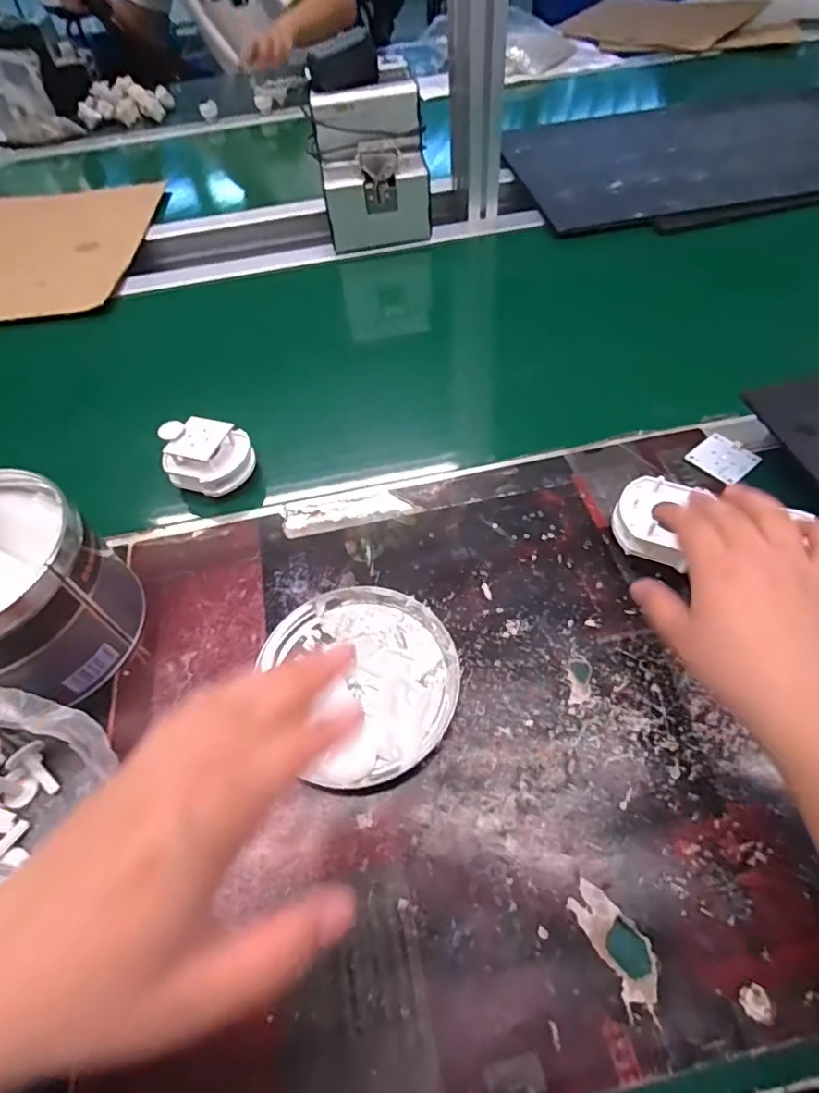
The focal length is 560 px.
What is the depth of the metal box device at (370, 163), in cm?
67.9
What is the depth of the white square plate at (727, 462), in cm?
45.2
